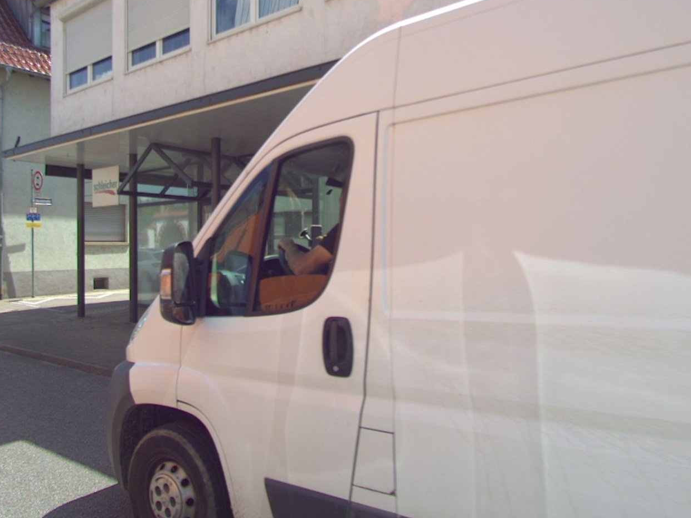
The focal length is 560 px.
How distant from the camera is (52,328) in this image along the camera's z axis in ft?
34.9

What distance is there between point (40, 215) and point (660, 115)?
696 inches

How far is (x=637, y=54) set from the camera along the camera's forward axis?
1679 millimetres

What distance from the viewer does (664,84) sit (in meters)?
1.67

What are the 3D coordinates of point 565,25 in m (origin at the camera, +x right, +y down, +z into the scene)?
(0.67, -0.71, 1.81)

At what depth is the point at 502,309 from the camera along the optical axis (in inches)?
120

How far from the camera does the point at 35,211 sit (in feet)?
51.4

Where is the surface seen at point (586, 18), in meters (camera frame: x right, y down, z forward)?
(0.72, -0.71, 1.78)

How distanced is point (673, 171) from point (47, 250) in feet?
58.2

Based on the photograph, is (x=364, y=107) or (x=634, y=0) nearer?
(x=634, y=0)

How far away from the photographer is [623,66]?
66.6 inches

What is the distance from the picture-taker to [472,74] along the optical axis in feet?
6.43

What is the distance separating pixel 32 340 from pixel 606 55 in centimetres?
1000

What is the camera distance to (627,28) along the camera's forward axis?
1.70 m

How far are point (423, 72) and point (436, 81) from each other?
7cm

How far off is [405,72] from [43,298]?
55.9ft

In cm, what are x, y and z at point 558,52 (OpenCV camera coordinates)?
(65, -63, 181)

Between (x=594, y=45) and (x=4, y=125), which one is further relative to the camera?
(x=4, y=125)

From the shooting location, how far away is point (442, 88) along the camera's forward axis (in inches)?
78.6

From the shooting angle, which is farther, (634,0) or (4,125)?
(4,125)

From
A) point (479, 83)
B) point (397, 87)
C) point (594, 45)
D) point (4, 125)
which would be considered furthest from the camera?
point (4, 125)

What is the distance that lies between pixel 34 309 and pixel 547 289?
580 inches

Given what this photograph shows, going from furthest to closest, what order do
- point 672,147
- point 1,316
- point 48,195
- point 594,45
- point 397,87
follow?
point 48,195, point 1,316, point 397,87, point 594,45, point 672,147
